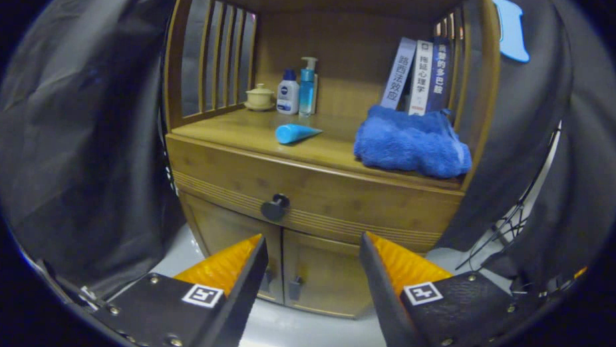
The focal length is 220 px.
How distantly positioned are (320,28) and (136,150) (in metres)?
0.826

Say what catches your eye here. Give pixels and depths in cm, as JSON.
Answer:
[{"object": "blue tube", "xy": [296, 133], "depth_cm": 35.7}, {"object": "desk", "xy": [258, 137], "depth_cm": 38.3}, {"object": "blue towel", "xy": [411, 144], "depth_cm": 26.2}, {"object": "cabinet", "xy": [318, 174], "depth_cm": 30.7}, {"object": "small lidded jar", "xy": [259, 98], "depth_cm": 56.1}]

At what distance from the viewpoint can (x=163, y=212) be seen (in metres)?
0.806

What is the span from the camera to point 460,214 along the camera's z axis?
2.337 ft

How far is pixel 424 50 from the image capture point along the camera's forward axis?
32.3cm

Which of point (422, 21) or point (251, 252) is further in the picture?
point (422, 21)

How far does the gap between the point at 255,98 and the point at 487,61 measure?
0.551m

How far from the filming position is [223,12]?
358 millimetres

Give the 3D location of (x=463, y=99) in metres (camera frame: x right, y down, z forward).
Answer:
(0.270, -0.140, 0.285)

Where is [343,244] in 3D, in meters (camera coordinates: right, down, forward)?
(0.062, 0.146, 0.366)

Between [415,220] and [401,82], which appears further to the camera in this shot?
[401,82]

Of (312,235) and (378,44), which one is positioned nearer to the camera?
(312,235)

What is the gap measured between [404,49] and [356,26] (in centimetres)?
23.3

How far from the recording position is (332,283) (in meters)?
0.451

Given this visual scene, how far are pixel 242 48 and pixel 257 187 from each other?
0.490m

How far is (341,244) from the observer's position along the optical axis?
1.199 feet

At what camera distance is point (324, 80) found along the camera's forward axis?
0.576 m

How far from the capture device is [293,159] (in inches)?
12.66
